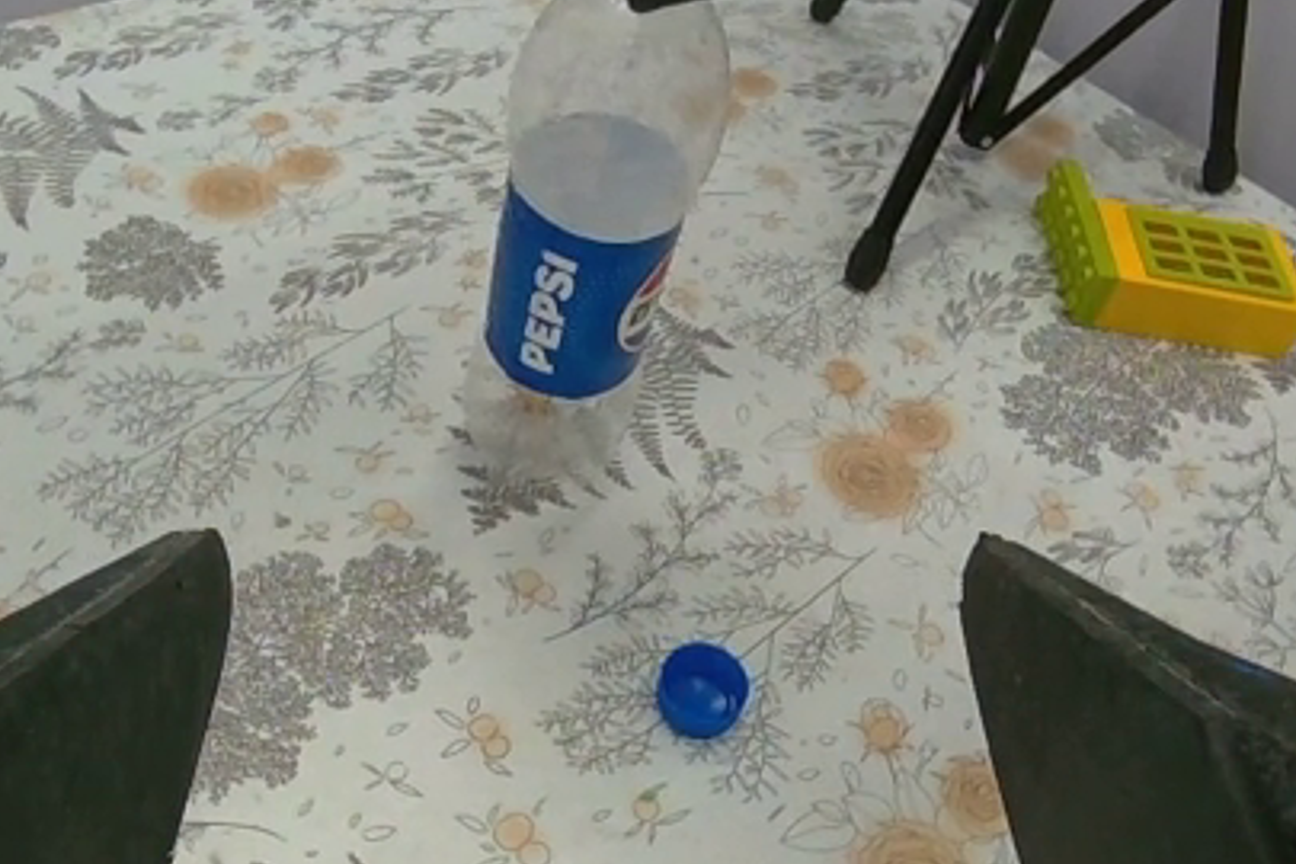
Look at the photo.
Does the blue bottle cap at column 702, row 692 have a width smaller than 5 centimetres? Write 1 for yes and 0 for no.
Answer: 1
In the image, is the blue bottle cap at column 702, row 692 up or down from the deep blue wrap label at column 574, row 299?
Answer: Down
